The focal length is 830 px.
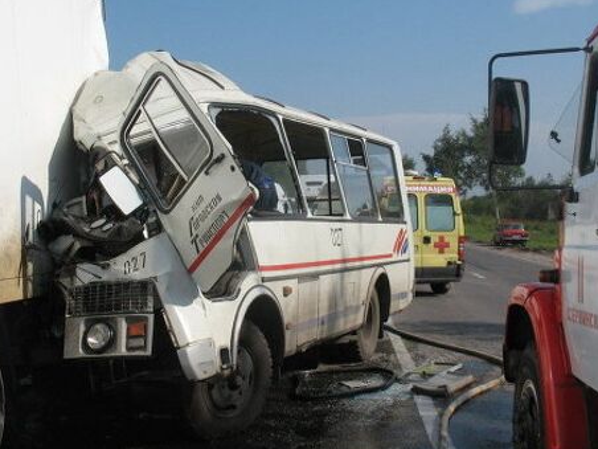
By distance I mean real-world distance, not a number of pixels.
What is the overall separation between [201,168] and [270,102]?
2067 millimetres

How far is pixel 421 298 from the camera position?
1736 cm

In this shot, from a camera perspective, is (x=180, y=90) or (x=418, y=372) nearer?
(x=180, y=90)

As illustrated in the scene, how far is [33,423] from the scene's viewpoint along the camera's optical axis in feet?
21.1

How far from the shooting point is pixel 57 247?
5288mm

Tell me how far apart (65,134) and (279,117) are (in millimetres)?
2209

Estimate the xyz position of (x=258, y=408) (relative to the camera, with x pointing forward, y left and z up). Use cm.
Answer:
(641, 31, -142)

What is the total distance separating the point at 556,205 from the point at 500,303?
12.1 metres

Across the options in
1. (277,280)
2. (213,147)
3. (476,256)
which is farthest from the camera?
(476,256)

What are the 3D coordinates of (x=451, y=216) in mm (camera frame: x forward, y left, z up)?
(17587, -3224, 169)

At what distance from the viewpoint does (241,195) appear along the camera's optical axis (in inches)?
207

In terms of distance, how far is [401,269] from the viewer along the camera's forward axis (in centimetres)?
1070

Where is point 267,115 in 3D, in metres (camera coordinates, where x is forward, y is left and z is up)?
(7.14, 0.27, 0.94)

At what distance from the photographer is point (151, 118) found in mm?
5554

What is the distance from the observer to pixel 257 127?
7.73m

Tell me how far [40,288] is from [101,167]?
888 mm

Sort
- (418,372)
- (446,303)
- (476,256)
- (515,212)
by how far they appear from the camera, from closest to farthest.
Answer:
1. (418,372)
2. (446,303)
3. (476,256)
4. (515,212)

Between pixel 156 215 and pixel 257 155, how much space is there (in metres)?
2.97

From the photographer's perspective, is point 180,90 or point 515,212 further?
point 515,212

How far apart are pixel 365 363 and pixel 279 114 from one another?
346cm

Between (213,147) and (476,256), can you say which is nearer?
(213,147)

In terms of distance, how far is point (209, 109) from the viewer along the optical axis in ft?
20.1

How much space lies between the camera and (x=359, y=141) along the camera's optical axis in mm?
9498
